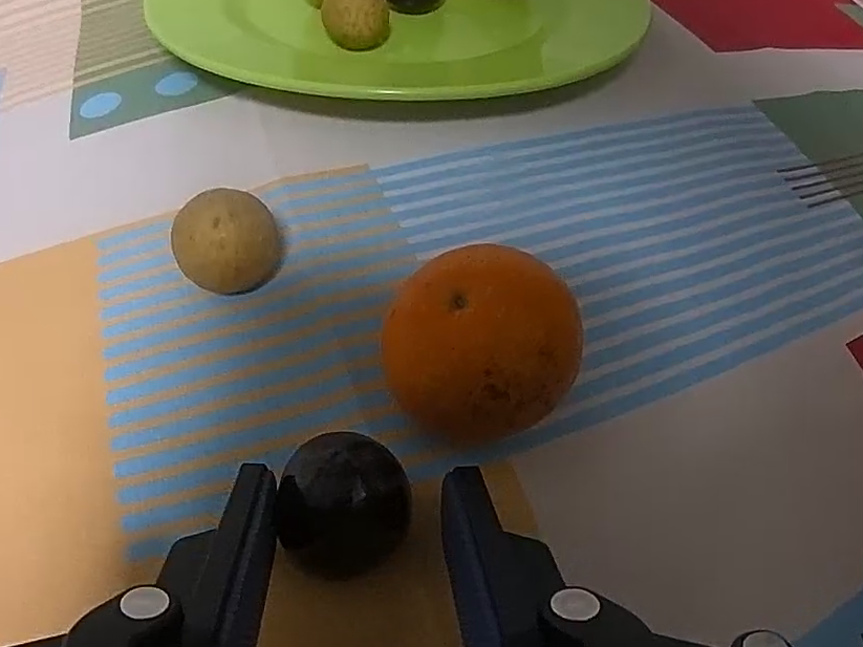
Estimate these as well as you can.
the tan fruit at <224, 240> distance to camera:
15.1 cm.
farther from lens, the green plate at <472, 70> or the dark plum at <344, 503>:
The green plate.
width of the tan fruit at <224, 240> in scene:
2.7 cm.
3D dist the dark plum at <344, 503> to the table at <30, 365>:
9.8 cm.
